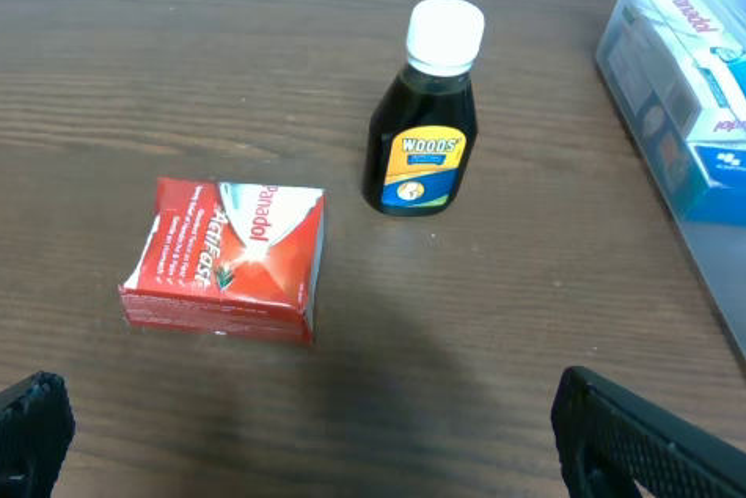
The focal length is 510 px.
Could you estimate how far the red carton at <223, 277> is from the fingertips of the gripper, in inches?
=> 5
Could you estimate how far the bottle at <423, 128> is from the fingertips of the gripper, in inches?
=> 7
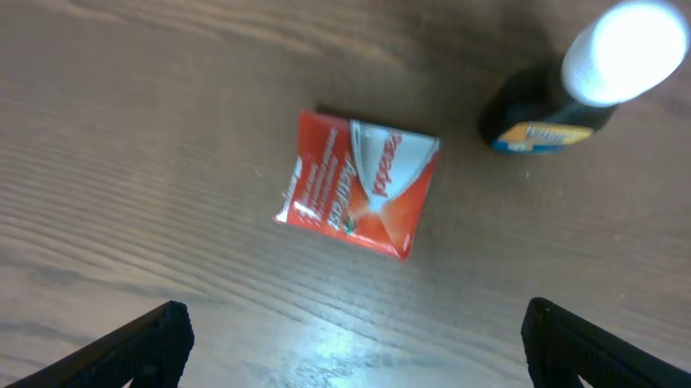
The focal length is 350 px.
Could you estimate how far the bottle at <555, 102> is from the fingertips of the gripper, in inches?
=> 5
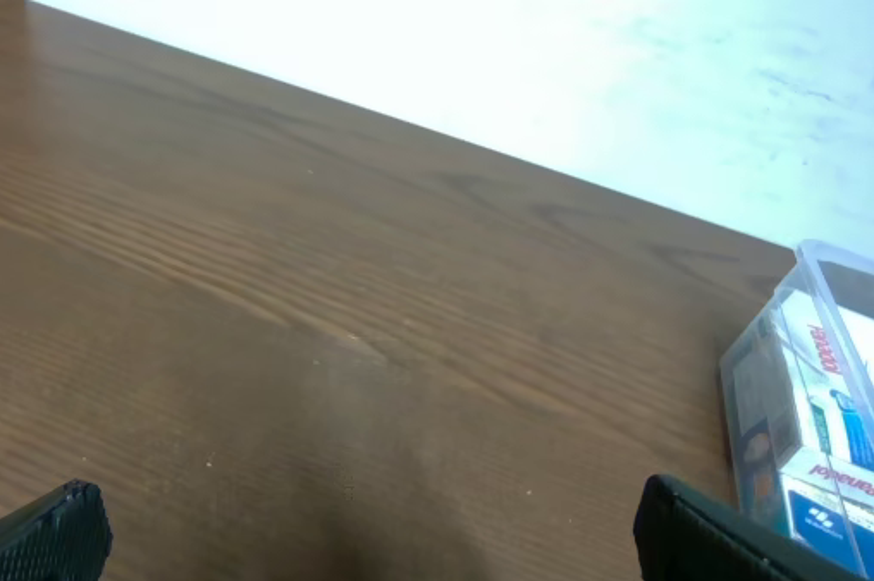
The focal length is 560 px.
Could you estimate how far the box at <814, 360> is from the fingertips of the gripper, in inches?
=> 14
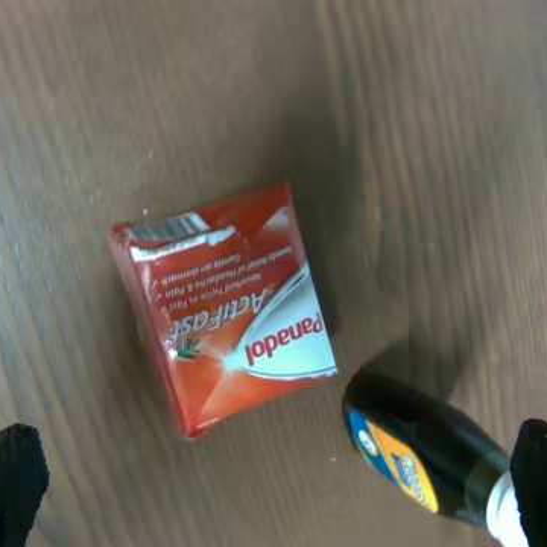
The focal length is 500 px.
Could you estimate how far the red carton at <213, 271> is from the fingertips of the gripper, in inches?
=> 4
